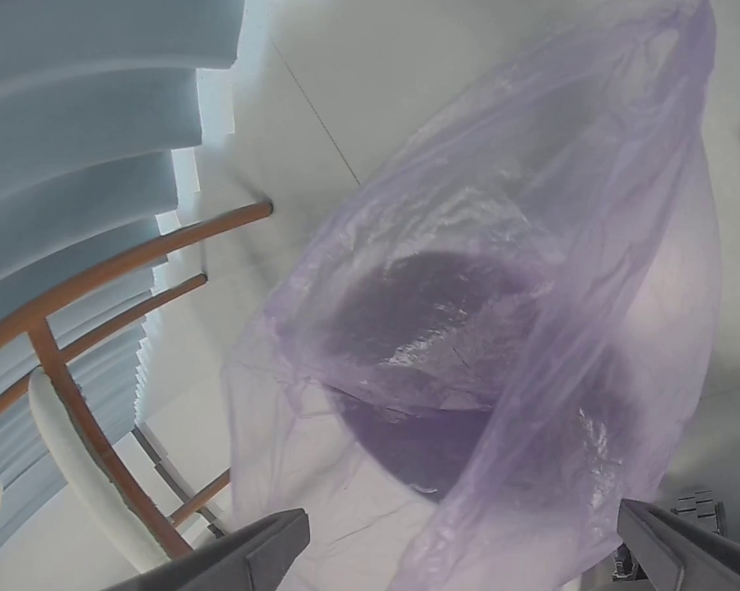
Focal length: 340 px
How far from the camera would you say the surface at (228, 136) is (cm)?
Roughly 58.6 centimetres from the viewpoint.
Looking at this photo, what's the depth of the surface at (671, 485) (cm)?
I'd say 29.9 centimetres.
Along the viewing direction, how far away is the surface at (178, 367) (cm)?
Approximately 124.1 centimetres.
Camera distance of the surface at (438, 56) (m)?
Looks like 0.334 metres.
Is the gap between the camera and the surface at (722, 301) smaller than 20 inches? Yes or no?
yes
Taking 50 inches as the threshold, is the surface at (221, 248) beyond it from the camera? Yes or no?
no
